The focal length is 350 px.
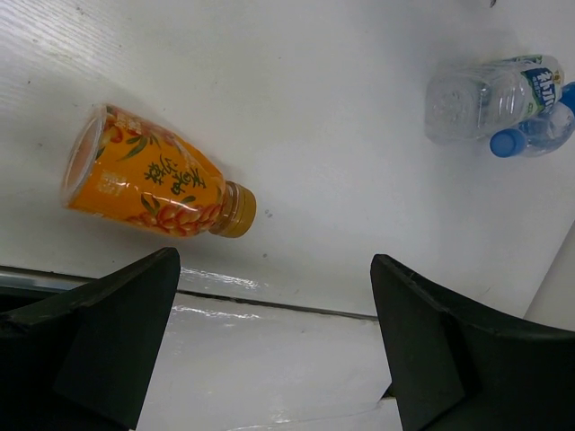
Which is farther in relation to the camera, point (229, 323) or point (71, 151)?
point (229, 323)

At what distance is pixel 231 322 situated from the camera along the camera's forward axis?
1.057ft

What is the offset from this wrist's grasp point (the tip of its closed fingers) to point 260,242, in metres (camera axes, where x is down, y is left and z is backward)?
(0.005, 0.018, -0.165)

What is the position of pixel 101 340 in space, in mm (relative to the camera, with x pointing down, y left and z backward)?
(32, 48, -90)

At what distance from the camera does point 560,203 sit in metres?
0.638

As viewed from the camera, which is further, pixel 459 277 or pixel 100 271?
pixel 459 277

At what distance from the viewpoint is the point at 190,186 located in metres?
0.203

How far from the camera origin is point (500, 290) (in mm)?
625

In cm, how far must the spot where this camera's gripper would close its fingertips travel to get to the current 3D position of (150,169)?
8.8

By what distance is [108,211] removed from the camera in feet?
0.610

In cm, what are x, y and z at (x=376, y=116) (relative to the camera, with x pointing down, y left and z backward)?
(-9.9, -8.6, -33.8)

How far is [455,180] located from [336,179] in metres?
0.196

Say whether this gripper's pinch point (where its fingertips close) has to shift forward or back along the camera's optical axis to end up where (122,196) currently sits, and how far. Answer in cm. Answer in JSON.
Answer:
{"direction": "forward", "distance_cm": 3.3}

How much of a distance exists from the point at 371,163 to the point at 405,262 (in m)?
0.155

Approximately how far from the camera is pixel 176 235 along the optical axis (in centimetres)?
21.9

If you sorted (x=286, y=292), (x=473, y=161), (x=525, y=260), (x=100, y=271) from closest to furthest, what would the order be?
(x=100, y=271) → (x=286, y=292) → (x=473, y=161) → (x=525, y=260)

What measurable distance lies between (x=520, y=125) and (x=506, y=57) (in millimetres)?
88

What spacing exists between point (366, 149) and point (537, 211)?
0.438 metres

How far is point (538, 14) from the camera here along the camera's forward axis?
42.3 cm

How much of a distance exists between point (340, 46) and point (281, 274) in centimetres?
20.9

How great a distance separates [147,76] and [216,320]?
203 millimetres

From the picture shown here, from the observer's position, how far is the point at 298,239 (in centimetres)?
33.6

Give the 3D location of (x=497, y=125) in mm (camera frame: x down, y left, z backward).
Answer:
(-96, -216, -360)

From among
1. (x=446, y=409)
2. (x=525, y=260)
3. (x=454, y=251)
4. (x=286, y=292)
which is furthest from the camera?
(x=525, y=260)

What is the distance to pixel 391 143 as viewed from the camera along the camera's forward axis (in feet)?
1.182

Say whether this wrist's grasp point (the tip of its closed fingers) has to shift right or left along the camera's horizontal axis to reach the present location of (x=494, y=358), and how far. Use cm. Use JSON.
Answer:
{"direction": "right", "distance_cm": 4.2}

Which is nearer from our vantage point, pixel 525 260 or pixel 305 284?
pixel 305 284
